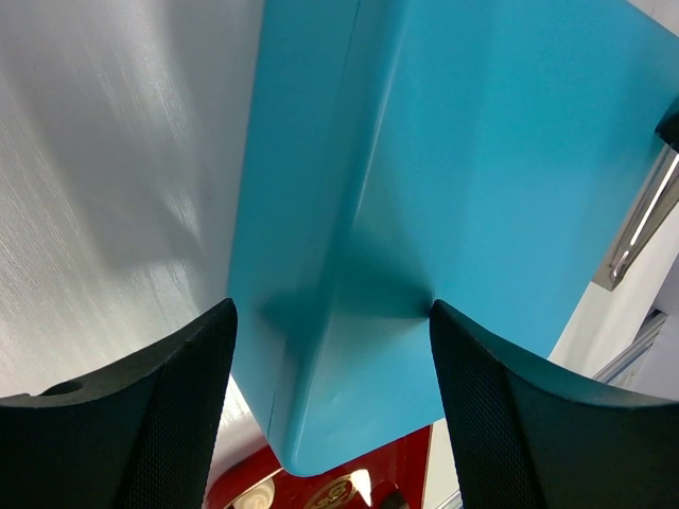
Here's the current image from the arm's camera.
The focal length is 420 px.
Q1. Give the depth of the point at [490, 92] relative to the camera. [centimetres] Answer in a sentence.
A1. The point at [490, 92] sits about 11.4 cm away.

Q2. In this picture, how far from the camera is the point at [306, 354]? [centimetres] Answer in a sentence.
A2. The camera is 12.8 cm from the point at [306, 354].

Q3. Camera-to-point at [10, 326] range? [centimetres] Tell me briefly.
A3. 13.4 cm.

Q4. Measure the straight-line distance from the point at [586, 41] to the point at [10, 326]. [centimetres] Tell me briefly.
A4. 20.3 cm or so.

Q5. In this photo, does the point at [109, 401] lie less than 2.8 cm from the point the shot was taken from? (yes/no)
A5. No.

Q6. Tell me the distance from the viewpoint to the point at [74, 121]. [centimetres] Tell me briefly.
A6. Roughly 11.7 cm from the viewpoint.

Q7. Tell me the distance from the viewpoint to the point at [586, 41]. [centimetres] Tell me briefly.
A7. About 12.7 cm.

